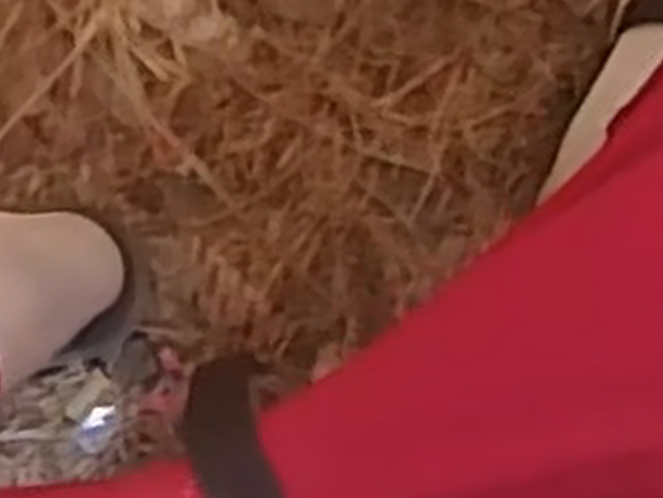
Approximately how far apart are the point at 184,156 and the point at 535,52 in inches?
7.99

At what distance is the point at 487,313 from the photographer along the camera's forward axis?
492 millimetres

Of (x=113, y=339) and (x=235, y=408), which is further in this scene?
(x=113, y=339)

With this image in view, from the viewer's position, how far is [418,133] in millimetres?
859

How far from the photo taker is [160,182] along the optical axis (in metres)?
0.87

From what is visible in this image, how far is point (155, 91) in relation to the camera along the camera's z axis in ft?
2.82

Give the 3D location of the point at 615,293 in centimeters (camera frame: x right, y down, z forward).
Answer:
(9.0, 1.4, 48.1)

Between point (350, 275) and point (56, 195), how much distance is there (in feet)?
0.55

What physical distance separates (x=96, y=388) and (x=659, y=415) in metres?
0.45

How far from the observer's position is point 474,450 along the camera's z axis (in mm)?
497

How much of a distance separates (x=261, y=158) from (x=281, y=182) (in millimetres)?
17

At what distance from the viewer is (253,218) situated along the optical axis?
86.6 centimetres

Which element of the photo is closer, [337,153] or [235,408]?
[235,408]

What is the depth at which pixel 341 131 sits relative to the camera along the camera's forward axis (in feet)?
2.80

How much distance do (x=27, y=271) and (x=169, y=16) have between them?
174mm

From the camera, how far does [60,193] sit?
861 millimetres

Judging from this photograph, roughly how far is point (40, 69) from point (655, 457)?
0.47 metres

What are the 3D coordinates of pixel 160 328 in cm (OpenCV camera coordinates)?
(-9.5, 4.5, 87.3)

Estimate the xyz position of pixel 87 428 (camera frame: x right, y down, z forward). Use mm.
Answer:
(-135, 100, 865)

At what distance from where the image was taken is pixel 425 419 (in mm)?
498
